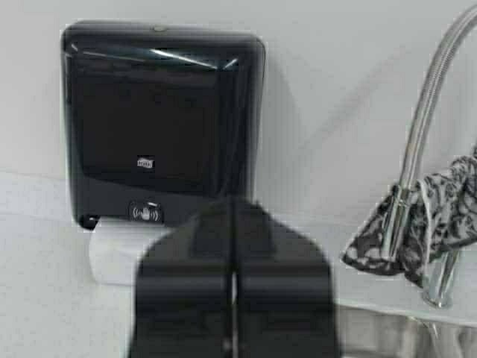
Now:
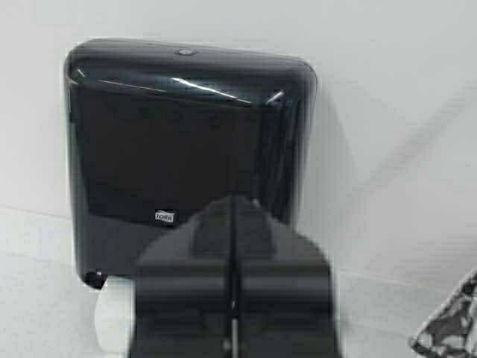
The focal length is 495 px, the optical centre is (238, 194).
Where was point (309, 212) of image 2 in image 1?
[266, 166]
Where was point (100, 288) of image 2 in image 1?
[93, 228]
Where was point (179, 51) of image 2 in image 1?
[154, 28]
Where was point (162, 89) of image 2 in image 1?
[141, 59]
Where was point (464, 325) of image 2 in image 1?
[380, 239]
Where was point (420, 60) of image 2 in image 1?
[350, 35]
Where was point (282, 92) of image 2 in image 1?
[236, 60]
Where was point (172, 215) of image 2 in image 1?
[151, 162]
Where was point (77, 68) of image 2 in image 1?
[71, 44]
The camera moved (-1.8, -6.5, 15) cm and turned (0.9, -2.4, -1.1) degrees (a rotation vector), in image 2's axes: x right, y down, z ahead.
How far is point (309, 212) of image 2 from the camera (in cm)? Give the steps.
In image 1: (266, 166)
Lens distortion: small
Corrected for the turn = (266, 166) rotated by (-0.9, 2.4, 1.1) degrees = (287, 174)
Parallax in y = 174 - 212 = -38 px
Pixels from centre = 174 - 194 = -20 px
Depth = (focal length * move down - pixels from centre * move ahead) / parallax = (495 * (-6.5) - (-20) * 15) / (-38) = (-3217.5 - (-300)) / (-38) = -2917.5 / (-38) = 76.8 cm
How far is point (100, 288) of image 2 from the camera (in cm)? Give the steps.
In image 1: (93, 228)
Lens distortion: small
Corrected for the turn = (93, 228) rotated by (-0.9, 2.4, 1.1) degrees = (114, 233)
Parallax in y = 233 - 288 = -55 px
Pixels from centre = 233 - 194 = 39 px
Depth = (focal length * move down - pixels from centre * move ahead) / parallax = (495 * (-6.5) - 39 * 15) / (-55) = (-3217.5 - 585) / (-55) = -3802.5 / (-55) = 69.1 cm
